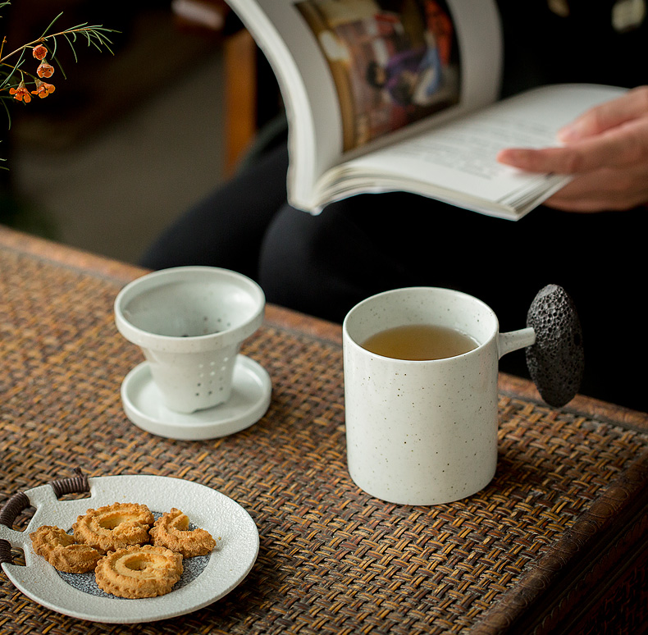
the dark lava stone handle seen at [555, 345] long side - 7 centimeters
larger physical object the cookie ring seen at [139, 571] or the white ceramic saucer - the white ceramic saucer
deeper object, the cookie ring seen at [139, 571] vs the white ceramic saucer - the white ceramic saucer
